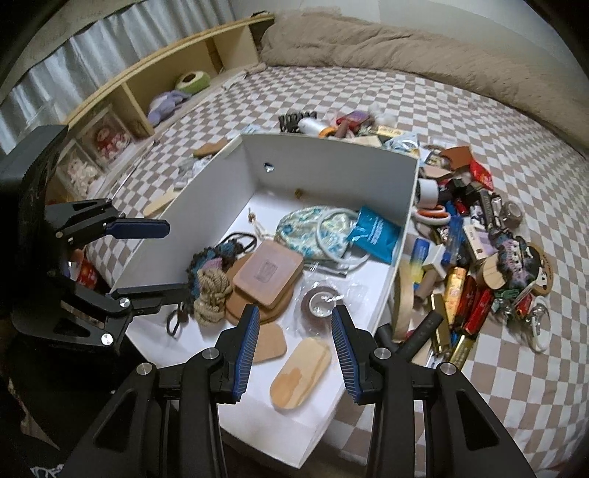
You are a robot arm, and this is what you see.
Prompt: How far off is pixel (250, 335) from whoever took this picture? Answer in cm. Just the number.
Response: 9.5

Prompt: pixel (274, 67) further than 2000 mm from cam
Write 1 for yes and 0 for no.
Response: 0

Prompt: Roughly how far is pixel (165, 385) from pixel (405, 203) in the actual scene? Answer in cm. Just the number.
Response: 30.3

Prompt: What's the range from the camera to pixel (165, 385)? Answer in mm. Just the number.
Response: 62

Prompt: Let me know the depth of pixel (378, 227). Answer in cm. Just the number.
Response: 29.0

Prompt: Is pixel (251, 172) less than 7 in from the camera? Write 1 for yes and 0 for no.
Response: 0

